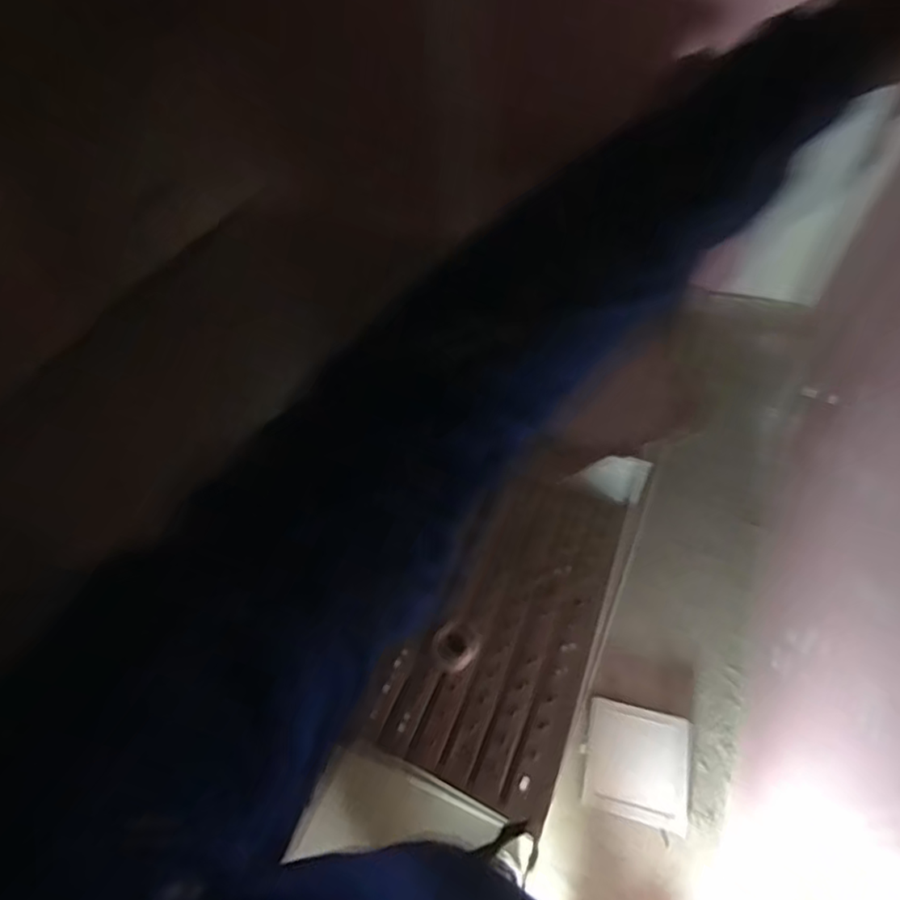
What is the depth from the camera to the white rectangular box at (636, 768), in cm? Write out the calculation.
Edges: (593, 697), (684, 837)
Actual size across the view ≈ 37.9 cm
Size in the image = √((684 - 593)² + (837 - 697)²) = 167 px
Focal length ≈ 560 px
Depth = focal length × actual size / size in the image = 560 × 37.9 / 167 = 127.1 cm
